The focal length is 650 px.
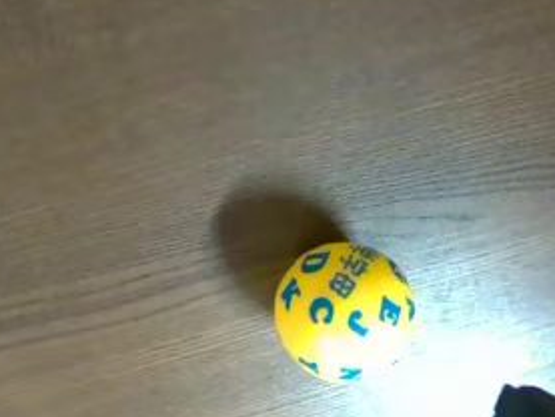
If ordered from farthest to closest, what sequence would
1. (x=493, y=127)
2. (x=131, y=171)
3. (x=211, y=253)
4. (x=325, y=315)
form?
(x=493, y=127)
(x=211, y=253)
(x=131, y=171)
(x=325, y=315)

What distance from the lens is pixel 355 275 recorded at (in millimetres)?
296

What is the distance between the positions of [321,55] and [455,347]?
0.181 m

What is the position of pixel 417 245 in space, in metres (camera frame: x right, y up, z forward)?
(0.073, -0.019, 0.360)

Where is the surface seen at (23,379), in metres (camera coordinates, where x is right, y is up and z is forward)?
(-0.130, -0.088, 0.322)

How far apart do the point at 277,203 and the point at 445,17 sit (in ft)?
0.413

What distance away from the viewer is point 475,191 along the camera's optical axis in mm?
361

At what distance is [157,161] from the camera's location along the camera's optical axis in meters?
0.314

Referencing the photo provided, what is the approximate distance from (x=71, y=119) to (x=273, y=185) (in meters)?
0.105

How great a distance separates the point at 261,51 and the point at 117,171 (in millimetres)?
91

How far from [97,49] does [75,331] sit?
0.464 feet

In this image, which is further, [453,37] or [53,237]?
[453,37]

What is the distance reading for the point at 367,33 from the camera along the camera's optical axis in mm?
326

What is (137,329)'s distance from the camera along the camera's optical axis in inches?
13.05

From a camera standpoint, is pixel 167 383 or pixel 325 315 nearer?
pixel 325 315

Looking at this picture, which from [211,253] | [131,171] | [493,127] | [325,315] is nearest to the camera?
[325,315]

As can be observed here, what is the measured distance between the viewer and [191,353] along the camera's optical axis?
13.47 inches

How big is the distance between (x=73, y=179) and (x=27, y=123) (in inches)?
1.35

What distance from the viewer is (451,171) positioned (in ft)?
1.164

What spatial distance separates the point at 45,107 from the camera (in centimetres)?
29.4

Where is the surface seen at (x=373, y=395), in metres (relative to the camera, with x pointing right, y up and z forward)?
(0.052, -0.104, 0.375)

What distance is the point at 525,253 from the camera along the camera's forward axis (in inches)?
14.88

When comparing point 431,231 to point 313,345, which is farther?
point 431,231
